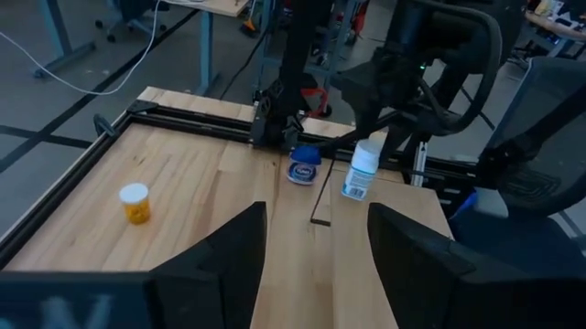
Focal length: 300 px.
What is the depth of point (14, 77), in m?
2.381
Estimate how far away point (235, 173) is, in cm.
69.8
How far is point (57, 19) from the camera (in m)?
2.595
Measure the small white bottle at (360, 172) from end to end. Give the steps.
True span ~ 9.4 cm
Endpoints: (353, 197), (371, 141)
Span in pixels = sqrt((371 - 353)**2 + (197 - 141)**2) = 59 px
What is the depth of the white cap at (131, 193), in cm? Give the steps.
True span ~ 4.6 cm
Endpoints: (119, 193), (147, 193)
Span in pixels = 147 - 119 = 28 px
Distance = focal length * true span / span in pixels = 300 * 4.6 / 28 = 49.3 cm
